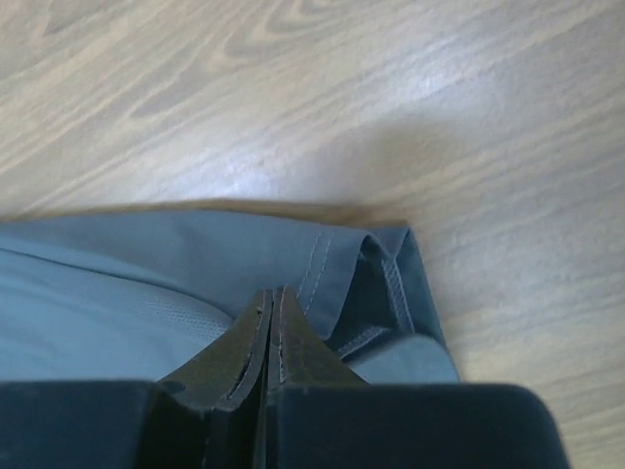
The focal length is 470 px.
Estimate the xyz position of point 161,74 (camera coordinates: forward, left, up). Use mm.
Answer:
(223, 73, 77)

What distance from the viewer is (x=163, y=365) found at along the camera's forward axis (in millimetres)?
253

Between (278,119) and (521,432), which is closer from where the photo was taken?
(521,432)

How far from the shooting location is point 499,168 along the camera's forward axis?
0.200m

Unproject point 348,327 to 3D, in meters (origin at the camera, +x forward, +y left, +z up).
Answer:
(0.224, -0.017, -0.044)

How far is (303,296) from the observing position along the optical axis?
0.733ft

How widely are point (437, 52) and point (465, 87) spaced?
1.8 cm

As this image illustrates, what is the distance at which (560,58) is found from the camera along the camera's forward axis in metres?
0.187

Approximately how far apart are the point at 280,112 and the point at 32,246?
0.157m

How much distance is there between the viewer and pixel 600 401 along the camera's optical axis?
21.1cm

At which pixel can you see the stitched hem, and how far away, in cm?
(395, 287), 21.4 cm

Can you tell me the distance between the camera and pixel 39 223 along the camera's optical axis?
0.252m

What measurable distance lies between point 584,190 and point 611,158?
1.5cm

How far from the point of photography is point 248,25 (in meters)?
0.210

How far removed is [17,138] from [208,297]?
0.454ft

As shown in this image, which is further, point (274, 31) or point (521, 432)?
point (274, 31)

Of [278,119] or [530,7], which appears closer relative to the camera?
[530,7]

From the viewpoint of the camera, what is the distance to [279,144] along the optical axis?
0.716ft
